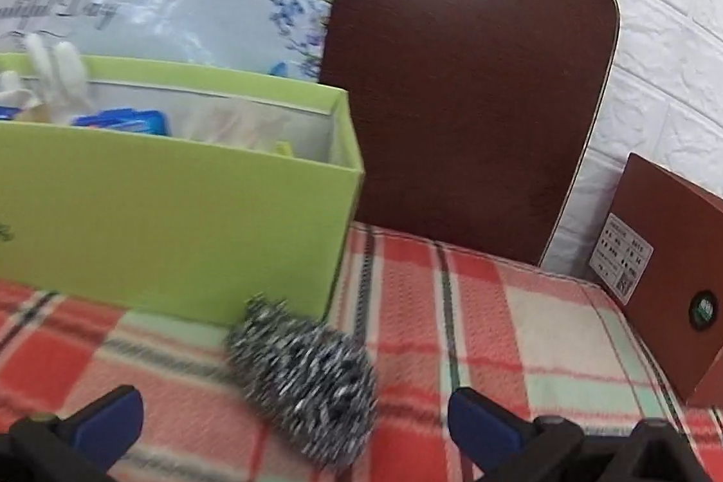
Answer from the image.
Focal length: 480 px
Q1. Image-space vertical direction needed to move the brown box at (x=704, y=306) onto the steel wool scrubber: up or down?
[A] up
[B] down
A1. [B]

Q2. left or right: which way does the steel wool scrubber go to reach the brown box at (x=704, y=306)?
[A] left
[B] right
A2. [B]

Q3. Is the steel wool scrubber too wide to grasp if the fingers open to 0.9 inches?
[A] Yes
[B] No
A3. [A]

